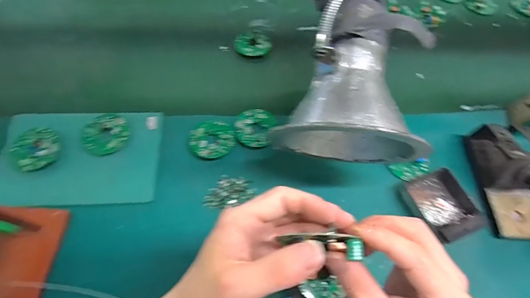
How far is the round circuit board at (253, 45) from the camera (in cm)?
53.4
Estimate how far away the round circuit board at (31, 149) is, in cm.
40.3
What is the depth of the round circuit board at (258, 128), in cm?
44.6
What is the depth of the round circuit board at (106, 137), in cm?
42.1
